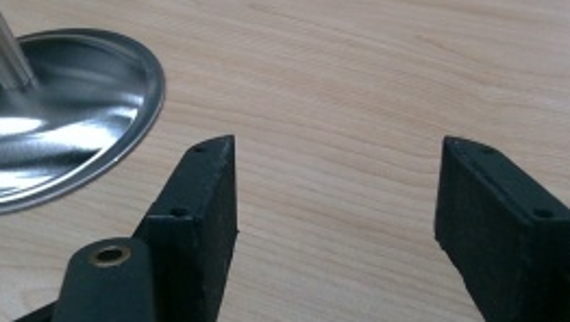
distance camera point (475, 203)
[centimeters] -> 8.6 cm.
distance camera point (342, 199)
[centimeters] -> 21.3 cm.
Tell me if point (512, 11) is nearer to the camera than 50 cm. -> Yes.
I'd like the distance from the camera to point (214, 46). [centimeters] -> 29.4 cm.
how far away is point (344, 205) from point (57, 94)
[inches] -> 6.5 in.
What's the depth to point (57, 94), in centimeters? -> 25.7 cm.
